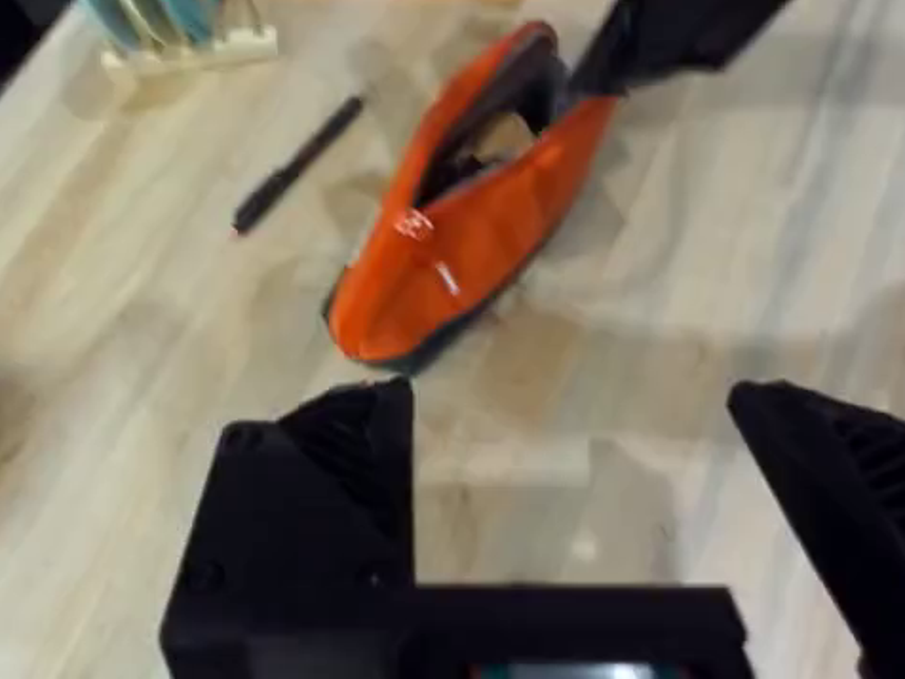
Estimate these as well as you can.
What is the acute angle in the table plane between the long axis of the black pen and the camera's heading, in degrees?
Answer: 35
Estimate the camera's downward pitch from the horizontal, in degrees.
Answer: 72
